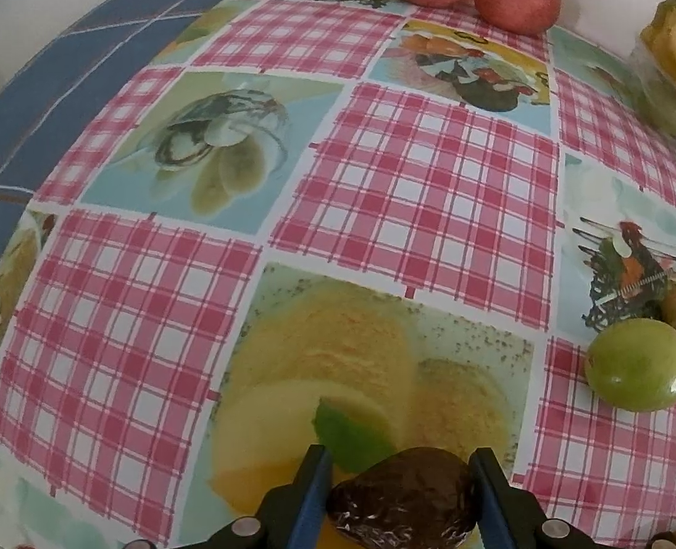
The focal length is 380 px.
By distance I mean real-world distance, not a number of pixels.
distance the spot at pixel [488, 467] to the spot at pixel [471, 255]	92 millimeters
distance from camera to the spot at pixel [488, 467]	90 millimeters
spatial distance the spot at pixel [305, 99] to the spot at pixel [162, 311]	136 millimeters
distance camera to the spot at pixel [305, 99]	200 millimeters
depth to the spot at pixel [400, 126]	190 millimeters
greater camera distance (the spot at pixel [162, 311], the spot at pixel [329, 140])	the spot at pixel [329, 140]
the spot at pixel [286, 187] observed depth	170 millimeters
measured distance the spot at pixel [286, 187] to the spot at pixel [329, 140]	36 millimeters
